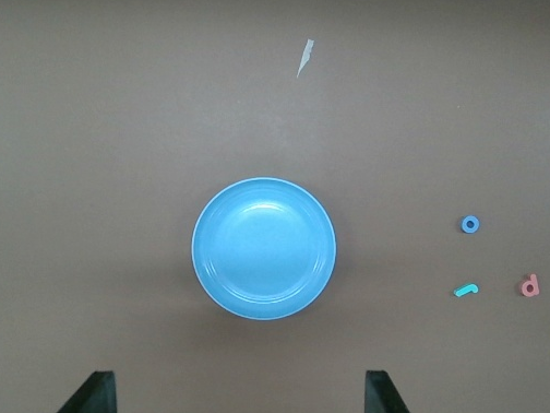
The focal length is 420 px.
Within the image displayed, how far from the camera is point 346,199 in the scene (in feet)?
1.98

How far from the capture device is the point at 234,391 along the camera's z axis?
0.62m

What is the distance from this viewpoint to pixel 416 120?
1.970ft

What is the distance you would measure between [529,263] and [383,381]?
59.6 centimetres

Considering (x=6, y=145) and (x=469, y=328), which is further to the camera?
(x=469, y=328)

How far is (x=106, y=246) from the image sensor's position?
0.59 m

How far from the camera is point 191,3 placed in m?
0.58

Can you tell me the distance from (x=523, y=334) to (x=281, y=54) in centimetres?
54.4

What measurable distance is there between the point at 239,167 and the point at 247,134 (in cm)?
4.7

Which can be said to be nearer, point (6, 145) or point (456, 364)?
point (6, 145)

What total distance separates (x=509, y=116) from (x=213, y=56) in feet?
1.39

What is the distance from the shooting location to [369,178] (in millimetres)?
604

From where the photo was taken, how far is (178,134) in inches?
23.13

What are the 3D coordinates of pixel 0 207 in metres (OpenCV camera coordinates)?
(-0.385, 0.001, 0.583)

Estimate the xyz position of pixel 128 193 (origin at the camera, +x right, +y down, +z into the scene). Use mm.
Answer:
(-206, -18, 590)

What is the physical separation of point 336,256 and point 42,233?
0.42 meters

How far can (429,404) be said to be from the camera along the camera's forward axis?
630mm

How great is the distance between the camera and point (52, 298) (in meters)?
0.59

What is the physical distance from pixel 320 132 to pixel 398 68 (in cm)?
14.1

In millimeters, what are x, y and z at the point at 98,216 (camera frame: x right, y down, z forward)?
(-249, 15, 590)
